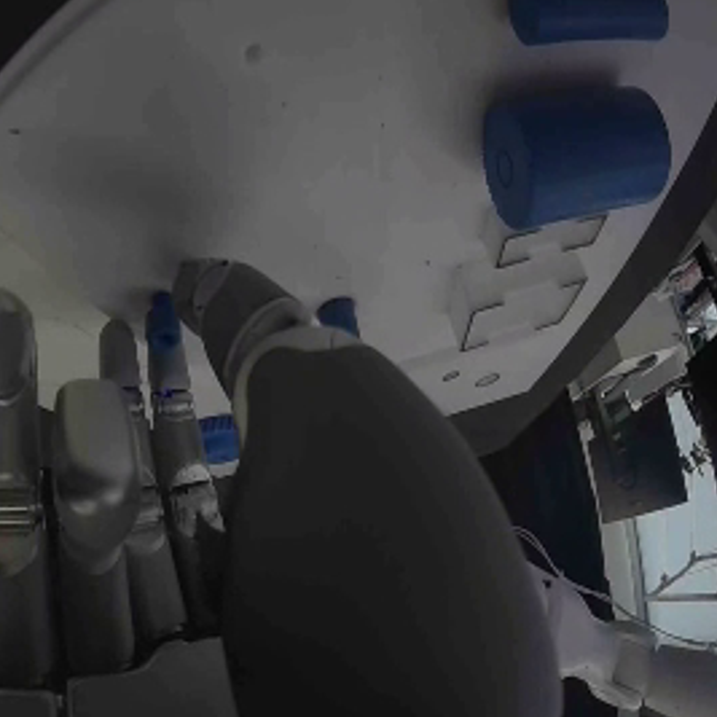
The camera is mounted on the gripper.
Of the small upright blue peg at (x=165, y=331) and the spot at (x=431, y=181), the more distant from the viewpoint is the spot at (x=431, y=181).
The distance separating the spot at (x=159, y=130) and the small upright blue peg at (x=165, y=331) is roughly 58 mm.
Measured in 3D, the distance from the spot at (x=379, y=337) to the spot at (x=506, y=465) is 1311 mm.
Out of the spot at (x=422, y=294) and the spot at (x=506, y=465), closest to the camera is the spot at (x=422, y=294).
